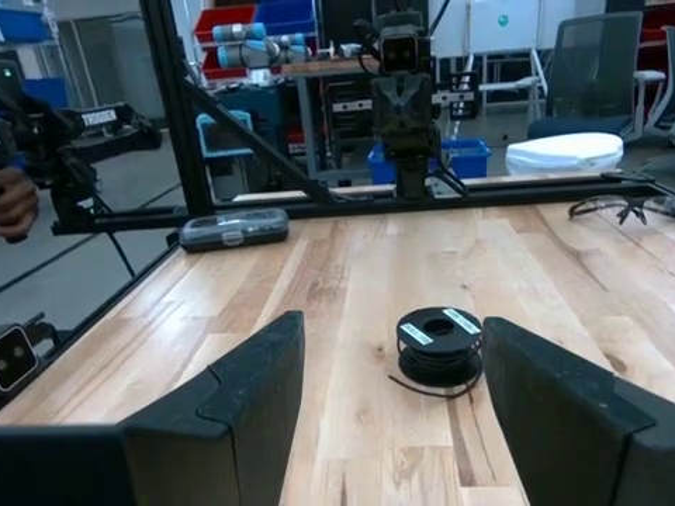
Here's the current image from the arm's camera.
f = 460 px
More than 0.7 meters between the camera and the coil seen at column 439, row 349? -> No.
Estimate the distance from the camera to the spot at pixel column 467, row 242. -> The camera is 0.593 meters from the spot at pixel column 467, row 242.
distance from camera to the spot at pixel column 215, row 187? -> About 2.742 meters from the camera.
